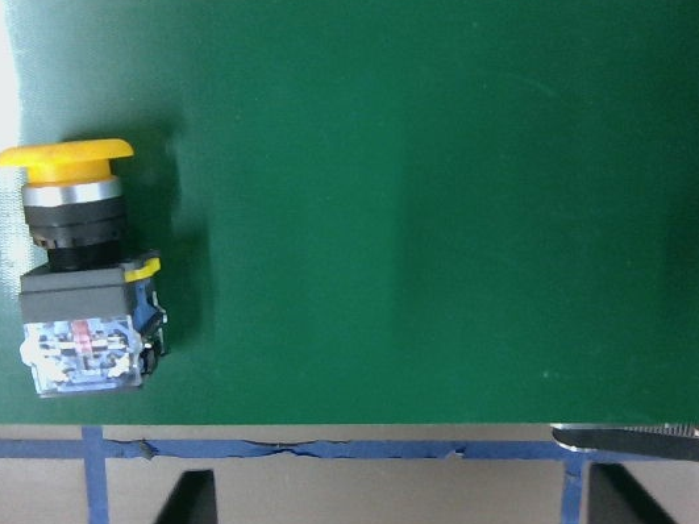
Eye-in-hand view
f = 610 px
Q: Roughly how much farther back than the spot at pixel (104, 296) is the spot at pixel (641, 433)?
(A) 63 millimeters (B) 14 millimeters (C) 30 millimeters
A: A
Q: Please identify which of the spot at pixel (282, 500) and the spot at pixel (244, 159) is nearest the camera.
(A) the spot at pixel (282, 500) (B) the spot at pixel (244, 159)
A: B
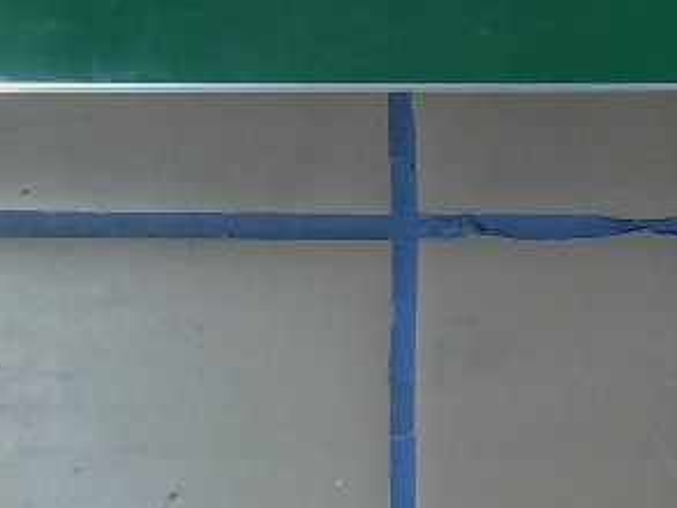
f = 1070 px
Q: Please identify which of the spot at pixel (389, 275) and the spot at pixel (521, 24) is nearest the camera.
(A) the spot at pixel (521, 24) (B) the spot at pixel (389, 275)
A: A
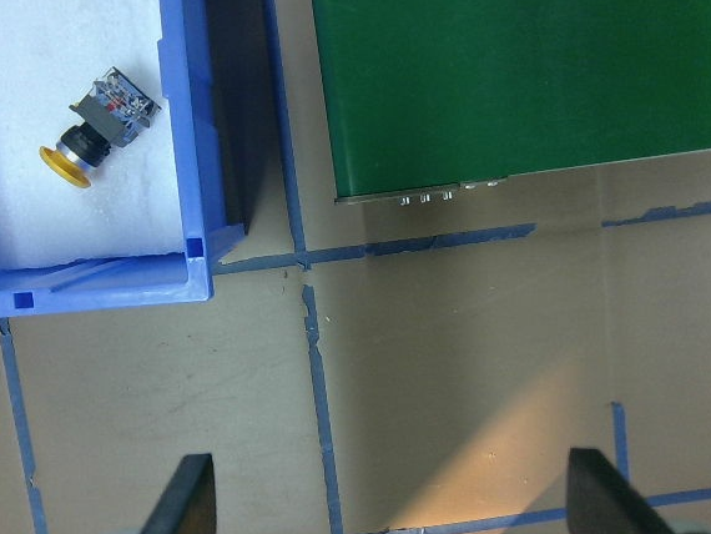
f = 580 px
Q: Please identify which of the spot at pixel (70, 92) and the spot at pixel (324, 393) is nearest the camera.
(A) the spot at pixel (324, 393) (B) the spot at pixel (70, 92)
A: B
